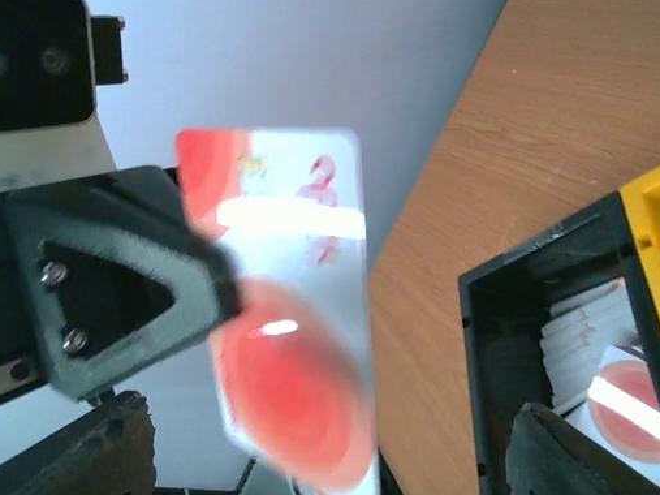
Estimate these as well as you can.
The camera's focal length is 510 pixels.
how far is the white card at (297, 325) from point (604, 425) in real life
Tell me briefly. It comes to 262 mm.
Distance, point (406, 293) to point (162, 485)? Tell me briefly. Around 489 mm, point to point.
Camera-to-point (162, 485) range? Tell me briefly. It's roughly 741 mm from the lens.
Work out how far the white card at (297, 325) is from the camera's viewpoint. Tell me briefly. 101 mm, roughly.
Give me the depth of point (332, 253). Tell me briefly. 96 mm, roughly.
